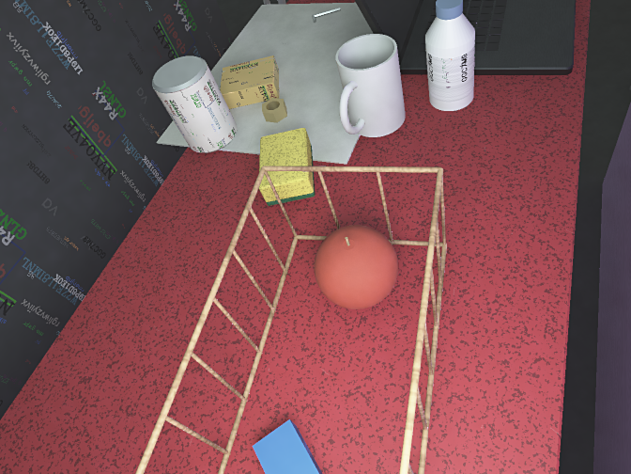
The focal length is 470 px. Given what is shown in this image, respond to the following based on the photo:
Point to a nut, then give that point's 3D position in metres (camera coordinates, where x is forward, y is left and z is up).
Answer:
(274, 110), at (0.666, 0.057, 0.178)

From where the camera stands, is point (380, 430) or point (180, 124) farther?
point (180, 124)

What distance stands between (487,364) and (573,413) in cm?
73.1

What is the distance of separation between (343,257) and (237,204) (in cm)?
22.6

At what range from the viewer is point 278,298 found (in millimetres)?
496

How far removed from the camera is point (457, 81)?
0.570 m

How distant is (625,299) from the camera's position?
2.752 ft

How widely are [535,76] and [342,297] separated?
1.371ft

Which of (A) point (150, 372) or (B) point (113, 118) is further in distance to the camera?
(B) point (113, 118)

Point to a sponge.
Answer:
(286, 153)

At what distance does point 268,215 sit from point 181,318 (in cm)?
15.4

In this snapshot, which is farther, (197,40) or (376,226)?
(197,40)

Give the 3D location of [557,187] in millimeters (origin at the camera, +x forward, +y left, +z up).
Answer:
(495, -262, 53)

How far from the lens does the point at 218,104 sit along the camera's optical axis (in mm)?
631

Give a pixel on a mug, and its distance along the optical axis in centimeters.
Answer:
[370,86], 54.6 centimeters

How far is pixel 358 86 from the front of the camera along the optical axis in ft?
1.808

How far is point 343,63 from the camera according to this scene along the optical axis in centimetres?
58.0

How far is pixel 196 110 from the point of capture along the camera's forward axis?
2.009 feet

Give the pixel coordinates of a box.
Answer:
[250,82]

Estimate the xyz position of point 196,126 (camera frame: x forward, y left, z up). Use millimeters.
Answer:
(630, 156, 145)

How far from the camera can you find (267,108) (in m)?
0.680
